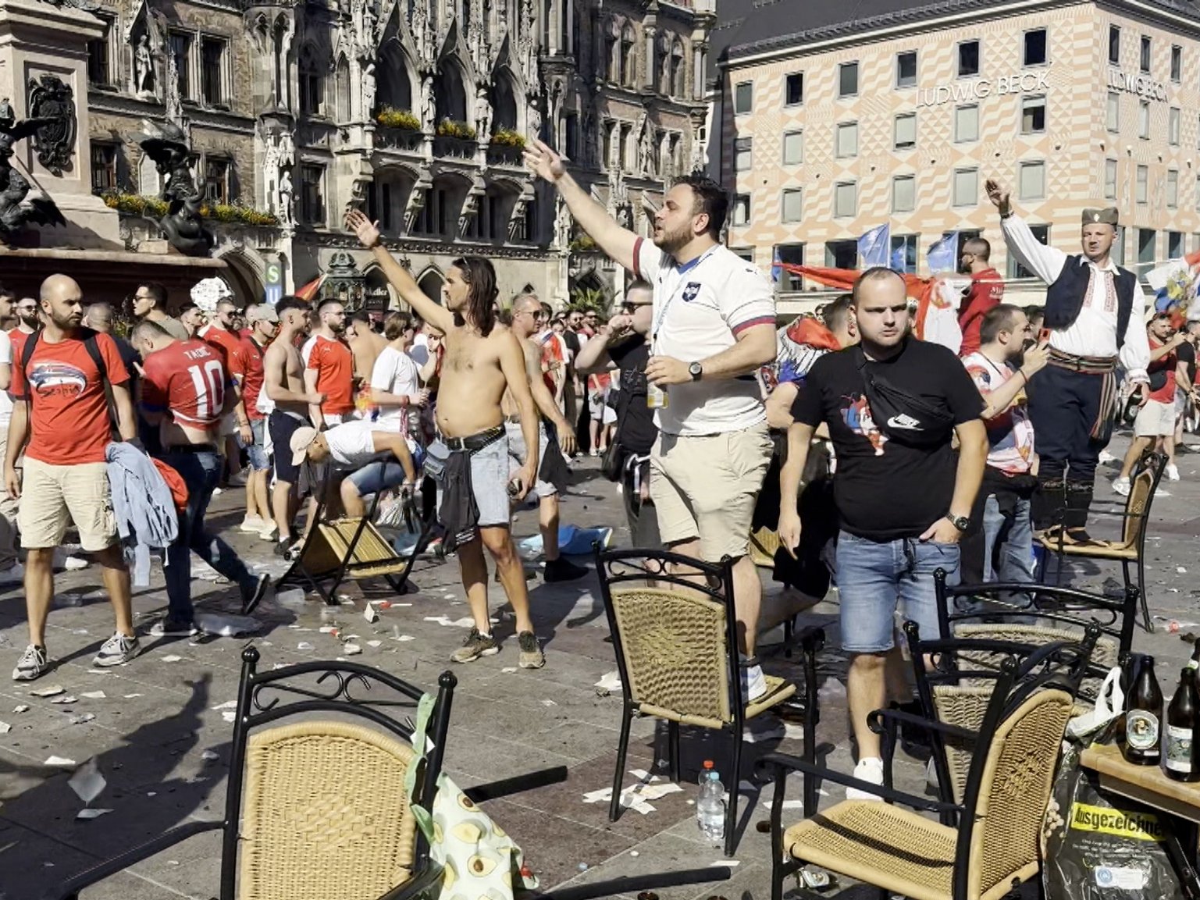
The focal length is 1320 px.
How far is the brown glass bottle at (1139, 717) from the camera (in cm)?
344.9
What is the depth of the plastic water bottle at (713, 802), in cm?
488.7
